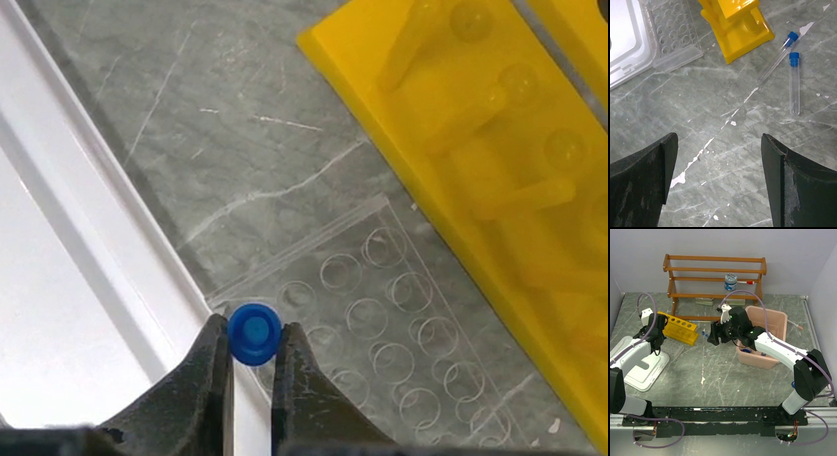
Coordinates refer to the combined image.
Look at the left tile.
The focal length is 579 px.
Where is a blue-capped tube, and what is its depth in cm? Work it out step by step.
Location: (253, 331)
Edge pixels: (229, 335), (279, 335)
Span in pixels = 279 − 229 = 50 px
Actual span ≈ 1.2 cm
Depth = focal length × actual span / span in pixels = 579 × 1.2 / 50 = 13.9 cm
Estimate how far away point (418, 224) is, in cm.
24.2
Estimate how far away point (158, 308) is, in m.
0.228
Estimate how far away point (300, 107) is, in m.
0.242
